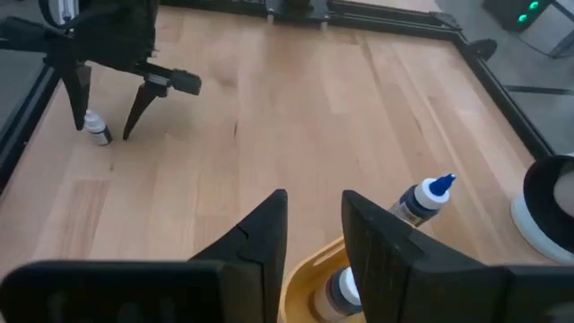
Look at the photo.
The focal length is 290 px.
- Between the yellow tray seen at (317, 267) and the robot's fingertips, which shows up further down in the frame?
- The yellow tray seen at (317, 267)
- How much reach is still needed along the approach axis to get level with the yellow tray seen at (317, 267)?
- 113 millimetres
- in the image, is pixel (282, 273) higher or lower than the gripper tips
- Lower
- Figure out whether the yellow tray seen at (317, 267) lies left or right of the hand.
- Right
